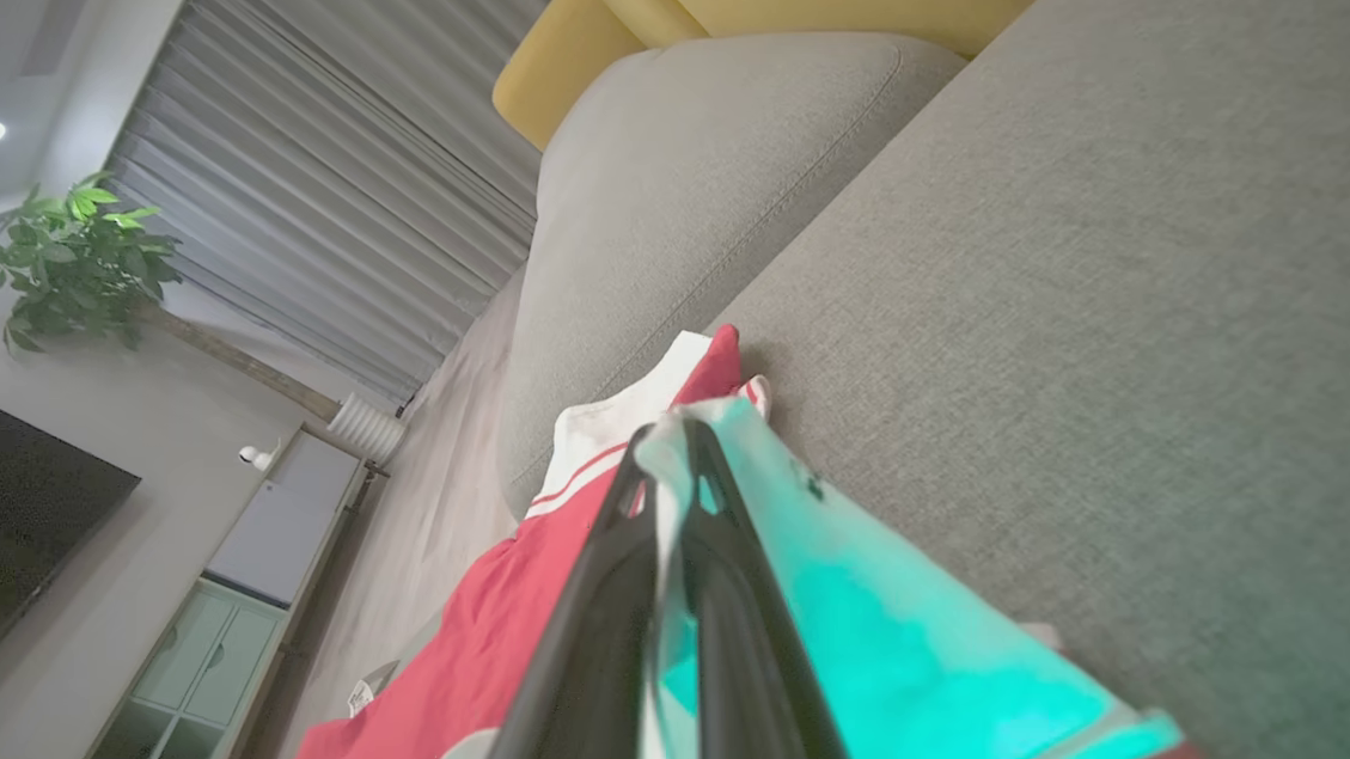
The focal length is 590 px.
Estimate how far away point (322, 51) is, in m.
2.976
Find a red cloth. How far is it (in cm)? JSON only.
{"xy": [445, 701], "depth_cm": 27.5}
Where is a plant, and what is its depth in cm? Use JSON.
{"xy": [78, 255], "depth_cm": 246.3}
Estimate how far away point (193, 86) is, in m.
2.958
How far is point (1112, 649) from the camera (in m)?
0.106
